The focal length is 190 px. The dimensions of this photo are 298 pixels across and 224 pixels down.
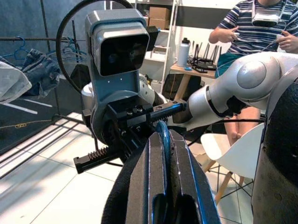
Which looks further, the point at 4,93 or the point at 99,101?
the point at 4,93

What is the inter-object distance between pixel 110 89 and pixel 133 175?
0.439 ft

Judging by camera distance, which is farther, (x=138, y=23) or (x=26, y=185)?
(x=26, y=185)

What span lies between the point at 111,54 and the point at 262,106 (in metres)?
0.229

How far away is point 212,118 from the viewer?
0.316 m

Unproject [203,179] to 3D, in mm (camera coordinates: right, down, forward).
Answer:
(20, 25, 70)

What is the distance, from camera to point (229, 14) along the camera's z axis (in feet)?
4.206

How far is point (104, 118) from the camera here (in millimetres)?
198

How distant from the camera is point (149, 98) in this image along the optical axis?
1.107ft

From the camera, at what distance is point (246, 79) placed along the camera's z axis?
0.853 ft

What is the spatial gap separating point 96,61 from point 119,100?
0.156 feet

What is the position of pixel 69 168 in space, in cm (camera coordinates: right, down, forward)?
(-55.1, 38.3, 126.1)

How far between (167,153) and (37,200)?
1245 millimetres

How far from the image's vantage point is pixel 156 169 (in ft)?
0.235

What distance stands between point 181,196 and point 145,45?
0.134 m

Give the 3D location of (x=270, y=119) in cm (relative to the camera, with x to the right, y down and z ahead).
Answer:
(14.6, 0.9, 22.9)

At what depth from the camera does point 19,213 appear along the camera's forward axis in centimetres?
97.2

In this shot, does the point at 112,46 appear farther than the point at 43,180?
No

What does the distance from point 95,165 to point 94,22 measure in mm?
130

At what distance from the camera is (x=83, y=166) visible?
0.182 meters

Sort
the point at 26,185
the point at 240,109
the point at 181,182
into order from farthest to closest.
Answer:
the point at 26,185 → the point at 240,109 → the point at 181,182

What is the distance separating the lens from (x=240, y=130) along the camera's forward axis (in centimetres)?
102.2

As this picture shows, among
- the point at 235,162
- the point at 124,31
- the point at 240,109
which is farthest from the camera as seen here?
the point at 235,162
